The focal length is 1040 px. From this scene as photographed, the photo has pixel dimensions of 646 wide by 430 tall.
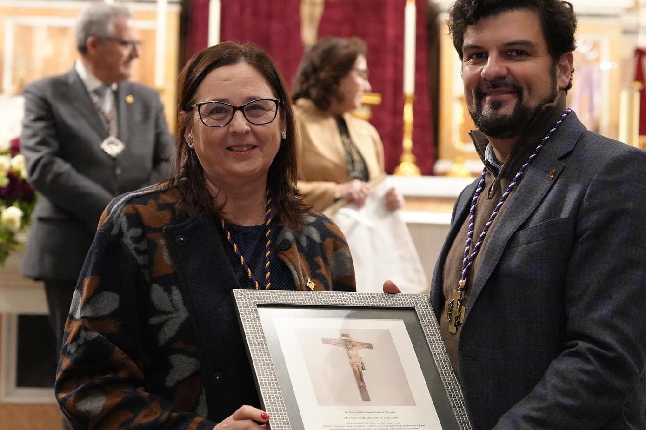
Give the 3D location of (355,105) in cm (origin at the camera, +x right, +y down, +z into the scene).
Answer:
(14, -48, 454)

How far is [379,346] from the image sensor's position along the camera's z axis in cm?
179

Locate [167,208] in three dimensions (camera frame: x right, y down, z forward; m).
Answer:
(-0.29, -0.01, 1.94)

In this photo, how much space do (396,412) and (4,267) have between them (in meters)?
3.40

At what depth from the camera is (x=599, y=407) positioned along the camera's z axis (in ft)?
5.49

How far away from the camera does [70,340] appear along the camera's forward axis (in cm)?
183

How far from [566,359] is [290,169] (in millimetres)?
712

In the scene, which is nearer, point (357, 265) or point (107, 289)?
point (107, 289)

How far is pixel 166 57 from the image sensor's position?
9508mm

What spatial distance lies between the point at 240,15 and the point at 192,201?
7957mm

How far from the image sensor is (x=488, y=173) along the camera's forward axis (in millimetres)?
2079

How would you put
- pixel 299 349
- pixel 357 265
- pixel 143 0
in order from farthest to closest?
pixel 143 0, pixel 357 265, pixel 299 349

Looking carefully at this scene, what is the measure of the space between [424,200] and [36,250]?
9.46ft

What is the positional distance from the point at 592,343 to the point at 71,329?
0.90 metres

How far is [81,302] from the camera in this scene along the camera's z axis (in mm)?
1843

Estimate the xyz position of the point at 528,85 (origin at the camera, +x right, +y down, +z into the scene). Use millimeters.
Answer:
(372, -235, 1873)

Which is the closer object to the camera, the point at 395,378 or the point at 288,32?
the point at 395,378

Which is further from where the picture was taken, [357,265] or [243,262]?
[357,265]

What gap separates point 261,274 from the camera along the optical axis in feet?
6.43

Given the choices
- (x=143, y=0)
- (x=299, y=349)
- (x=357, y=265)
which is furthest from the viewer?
(x=143, y=0)

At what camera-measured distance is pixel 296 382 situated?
1.69 m

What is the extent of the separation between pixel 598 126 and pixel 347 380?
6848 millimetres

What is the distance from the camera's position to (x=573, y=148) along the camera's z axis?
1.87m
